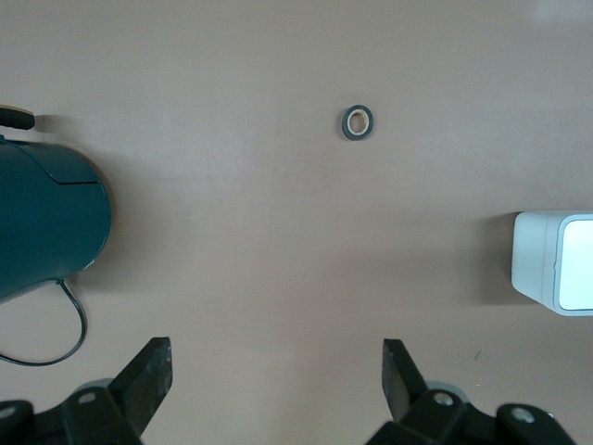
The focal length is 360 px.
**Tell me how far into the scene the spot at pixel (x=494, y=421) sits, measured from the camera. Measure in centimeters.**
approx. 10.3 centimeters

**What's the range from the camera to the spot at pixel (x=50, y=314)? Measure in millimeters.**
approx. 636 millimeters

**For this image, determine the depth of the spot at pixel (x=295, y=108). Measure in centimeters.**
approx. 60.1 centimeters

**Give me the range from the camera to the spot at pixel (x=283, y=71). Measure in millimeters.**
approx. 594 millimeters

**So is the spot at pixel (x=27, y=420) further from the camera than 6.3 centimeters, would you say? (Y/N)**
Y

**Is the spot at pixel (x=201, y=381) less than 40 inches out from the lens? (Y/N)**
Y

